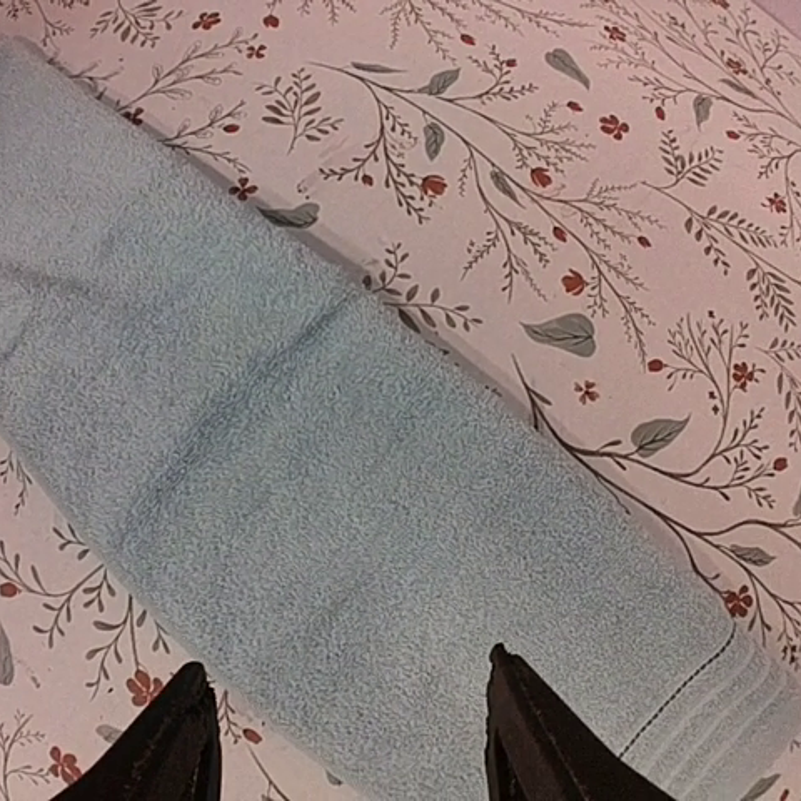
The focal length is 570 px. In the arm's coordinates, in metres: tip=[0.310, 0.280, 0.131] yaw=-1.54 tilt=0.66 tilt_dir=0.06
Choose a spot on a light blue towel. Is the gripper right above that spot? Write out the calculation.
Light blue towel: at (336, 516)
Where the gripper would land: (360, 597)
Gap right in the image: about -0.008 m
Gap up in the image: about 0.032 m
Image right, in the arm's axes = (cos(yaw), sin(yaw)) = (cos(-1.54), sin(-1.54)) = (0.031, -1.000)
Image up, in the arm's axes = (-sin(yaw), cos(yaw)) = (1.000, 0.031)
Move = gap right * image right + gap up * image up = -0.008 * (0.031, -1.000) + 0.032 * (1.000, 0.031) = (0.032, 0.009) m
New position = tip + move = (0.310, 0.280) + (0.032, 0.009) = (0.342, 0.289) m
Distance to move = sqrt(0.032^2 + 0.009^2) = 0.033 m
Lined up (within 0.02 m)? 0.033 >= 0.02, so no
